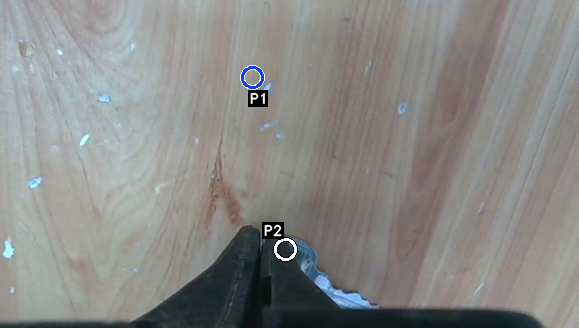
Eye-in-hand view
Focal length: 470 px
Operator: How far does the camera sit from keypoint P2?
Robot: 124 millimeters
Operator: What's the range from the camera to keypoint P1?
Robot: 133 millimeters
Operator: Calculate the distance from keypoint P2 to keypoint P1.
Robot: 48 millimeters
